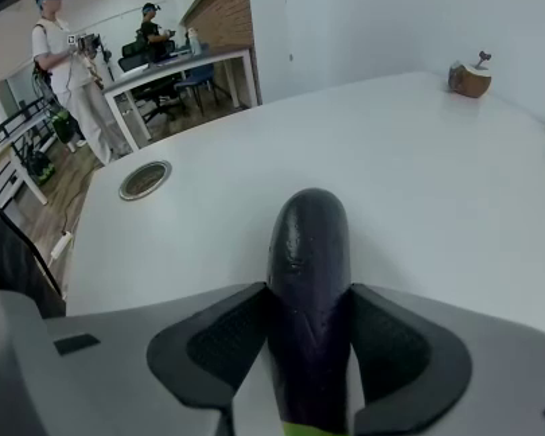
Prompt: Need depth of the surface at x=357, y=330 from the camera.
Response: Approximately 0.094 meters.

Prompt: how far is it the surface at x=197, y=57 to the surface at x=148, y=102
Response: 2.195 meters or so.

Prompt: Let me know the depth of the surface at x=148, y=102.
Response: 2.902 meters, roughly.

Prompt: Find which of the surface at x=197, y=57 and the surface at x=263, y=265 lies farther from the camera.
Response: Farther: the surface at x=197, y=57

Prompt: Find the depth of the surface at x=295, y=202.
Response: 0.118 meters or so.

